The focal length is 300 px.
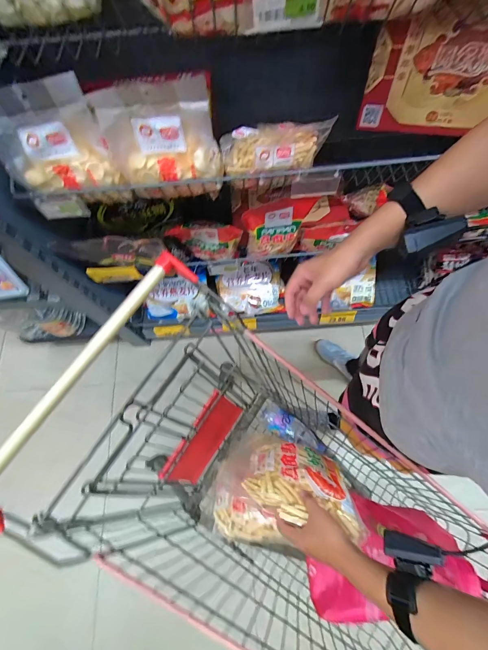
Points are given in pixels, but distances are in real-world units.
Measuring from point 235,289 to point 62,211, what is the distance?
0.70 m

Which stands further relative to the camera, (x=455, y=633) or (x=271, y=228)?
(x=271, y=228)

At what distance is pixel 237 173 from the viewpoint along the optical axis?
2.009 feet

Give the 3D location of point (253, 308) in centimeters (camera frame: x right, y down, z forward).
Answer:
(4.1, -6.9, 128.4)

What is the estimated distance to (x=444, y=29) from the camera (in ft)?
2.11

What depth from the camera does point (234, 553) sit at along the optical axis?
760mm

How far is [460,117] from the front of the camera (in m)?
0.74

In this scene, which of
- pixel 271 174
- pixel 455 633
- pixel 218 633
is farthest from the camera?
pixel 271 174

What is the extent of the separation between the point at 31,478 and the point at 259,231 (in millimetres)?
1211

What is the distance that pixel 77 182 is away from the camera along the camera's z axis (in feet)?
2.02

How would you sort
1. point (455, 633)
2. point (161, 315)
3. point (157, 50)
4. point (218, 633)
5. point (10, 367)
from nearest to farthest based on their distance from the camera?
point (455, 633) < point (218, 633) < point (157, 50) < point (161, 315) < point (10, 367)

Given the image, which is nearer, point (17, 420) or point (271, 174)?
point (271, 174)

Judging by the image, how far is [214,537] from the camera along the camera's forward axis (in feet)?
2.54

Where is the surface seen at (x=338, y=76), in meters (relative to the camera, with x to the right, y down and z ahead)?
(0.266, -0.701, 0.848)

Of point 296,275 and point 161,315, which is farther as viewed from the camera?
point 161,315

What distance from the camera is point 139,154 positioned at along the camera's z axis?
583 millimetres

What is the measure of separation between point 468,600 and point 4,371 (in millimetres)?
1739

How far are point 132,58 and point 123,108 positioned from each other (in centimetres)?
41.7

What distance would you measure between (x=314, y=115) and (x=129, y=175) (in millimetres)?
748

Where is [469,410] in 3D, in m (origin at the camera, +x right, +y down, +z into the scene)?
(0.193, 0.074, 0.258)

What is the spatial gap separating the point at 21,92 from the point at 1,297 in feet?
1.44

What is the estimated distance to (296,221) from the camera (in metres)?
0.86

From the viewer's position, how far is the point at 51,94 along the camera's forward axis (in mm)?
506
